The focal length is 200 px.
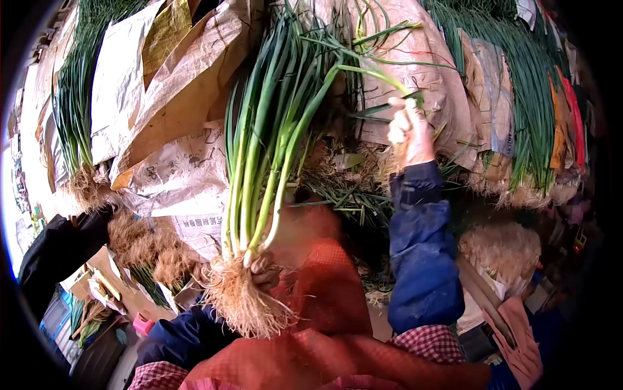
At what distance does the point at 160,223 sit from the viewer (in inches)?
43.60

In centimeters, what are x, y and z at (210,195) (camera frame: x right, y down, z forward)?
(-25.5, 3.2, 48.4)

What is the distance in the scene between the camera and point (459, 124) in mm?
439

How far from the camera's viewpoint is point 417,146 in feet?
0.877

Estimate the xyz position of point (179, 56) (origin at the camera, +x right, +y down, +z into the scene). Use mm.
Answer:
(-277, -277, 301)

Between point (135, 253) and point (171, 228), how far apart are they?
1.123ft

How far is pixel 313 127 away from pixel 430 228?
0.394 meters

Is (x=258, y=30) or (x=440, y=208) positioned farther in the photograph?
(x=258, y=30)

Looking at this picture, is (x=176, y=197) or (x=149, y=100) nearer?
(x=149, y=100)

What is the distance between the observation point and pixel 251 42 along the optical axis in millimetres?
436

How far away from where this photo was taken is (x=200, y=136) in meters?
0.468

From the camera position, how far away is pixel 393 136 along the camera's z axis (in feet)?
1.000

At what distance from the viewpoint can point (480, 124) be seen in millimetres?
433

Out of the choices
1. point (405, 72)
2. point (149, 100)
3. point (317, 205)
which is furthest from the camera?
point (317, 205)

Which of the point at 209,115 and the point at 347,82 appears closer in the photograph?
the point at 209,115

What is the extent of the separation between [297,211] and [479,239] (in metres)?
1.386

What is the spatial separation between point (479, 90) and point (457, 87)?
0.236 metres

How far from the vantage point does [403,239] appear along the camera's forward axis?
0.262m

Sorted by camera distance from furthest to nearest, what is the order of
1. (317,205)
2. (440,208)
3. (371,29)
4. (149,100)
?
(317,205) > (371,29) > (149,100) > (440,208)

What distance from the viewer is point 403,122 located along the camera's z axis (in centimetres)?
28.4

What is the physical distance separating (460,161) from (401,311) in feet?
1.572

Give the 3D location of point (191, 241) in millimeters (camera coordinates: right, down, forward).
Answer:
(-765, 382, 1130)

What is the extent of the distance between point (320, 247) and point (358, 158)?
0.894ft
